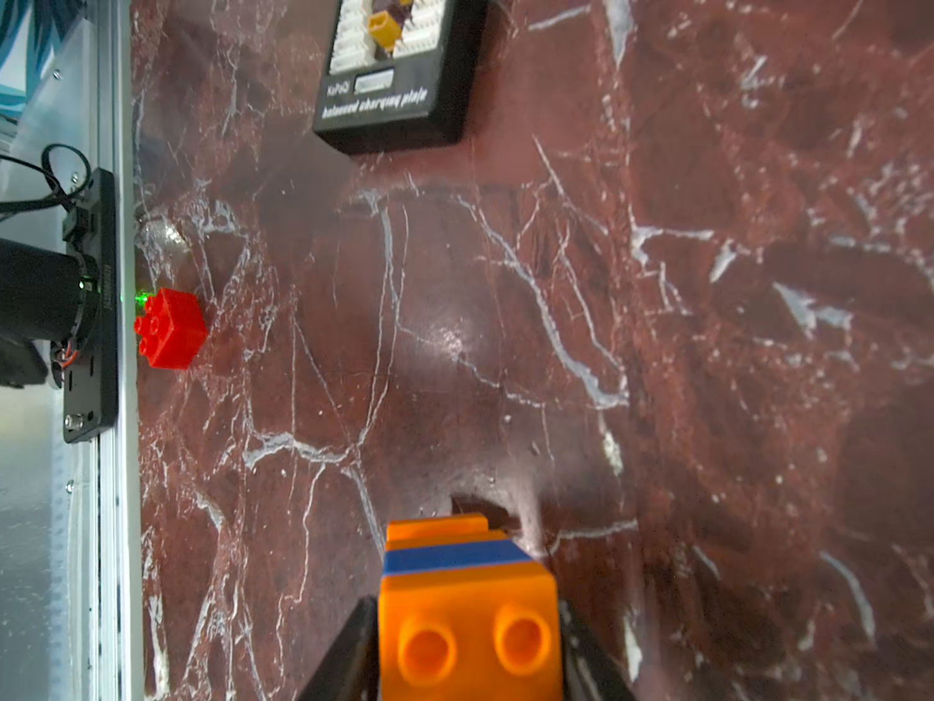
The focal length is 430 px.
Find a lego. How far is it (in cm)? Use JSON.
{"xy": [467, 608], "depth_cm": 7.4}
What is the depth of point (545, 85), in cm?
14.5
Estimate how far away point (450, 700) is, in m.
0.072
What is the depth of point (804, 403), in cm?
10.1
